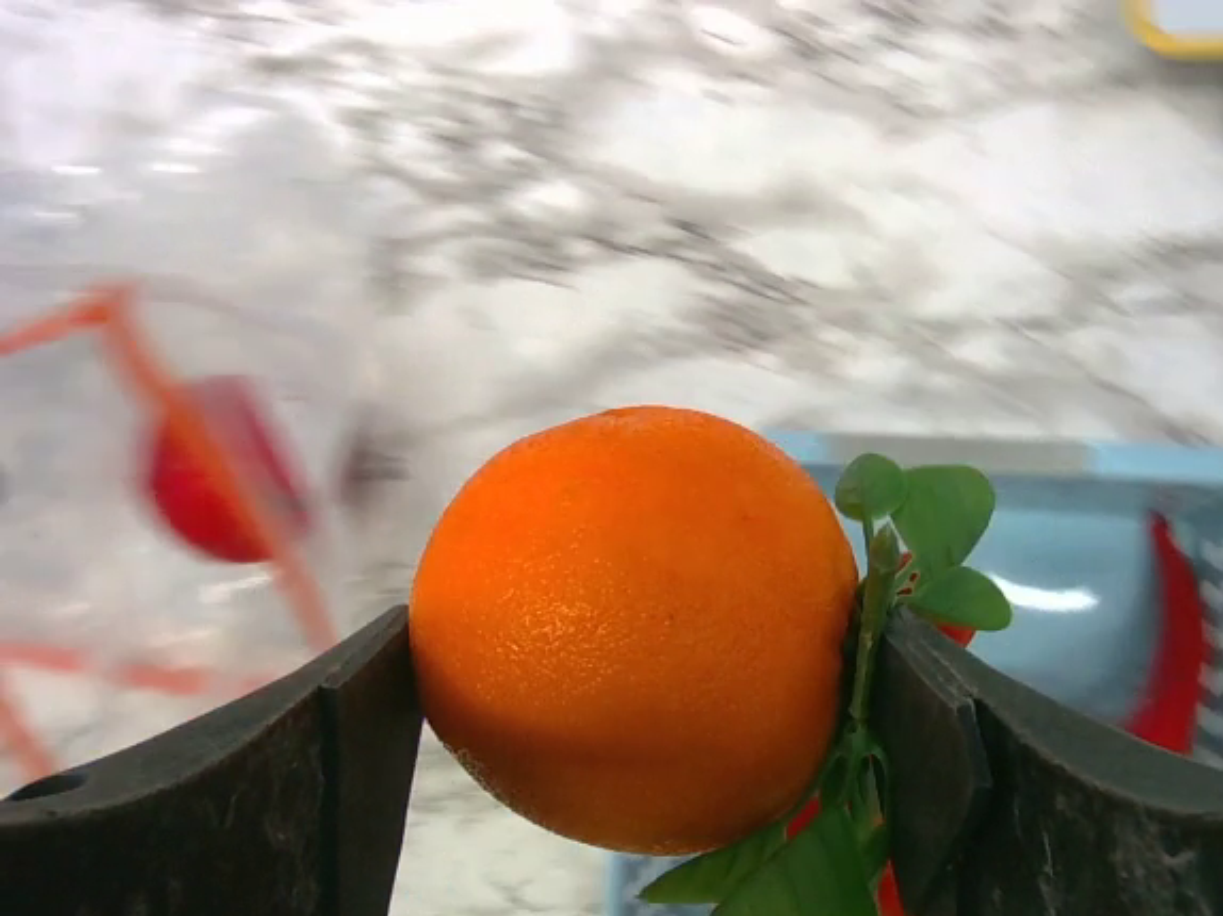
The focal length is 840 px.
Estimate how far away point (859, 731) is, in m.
0.129
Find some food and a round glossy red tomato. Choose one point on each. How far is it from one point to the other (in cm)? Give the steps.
Food: pixel (636, 584), depth ~ 11.3 cm
Round glossy red tomato: pixel (186, 501), depth ~ 36.0 cm
Difference in the image plane ~ 21.0 cm
Depth difference = 36.0 - 11.3 = 24.7 cm
Distance = sqrt(difference in the image plane**2 + depth difference**2) = sqrt(21.0**2 + 24.7**2) = 32.4 cm
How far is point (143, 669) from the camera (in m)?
0.435
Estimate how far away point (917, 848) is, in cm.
11.3
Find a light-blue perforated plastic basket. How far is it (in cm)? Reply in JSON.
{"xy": [1062, 548], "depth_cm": 33.0}
